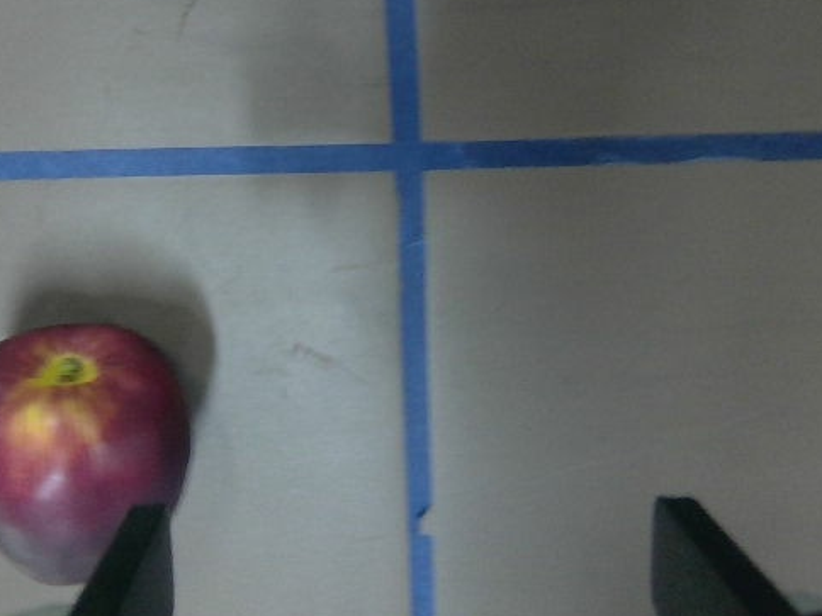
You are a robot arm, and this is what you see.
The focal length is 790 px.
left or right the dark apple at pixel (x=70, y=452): left
